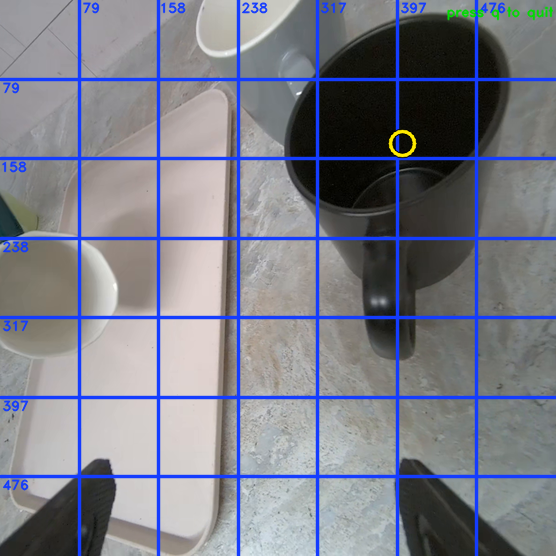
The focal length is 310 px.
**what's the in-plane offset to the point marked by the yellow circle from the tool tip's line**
right 3.3 in, then up 3.1 in

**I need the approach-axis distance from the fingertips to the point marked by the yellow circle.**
5.4 in

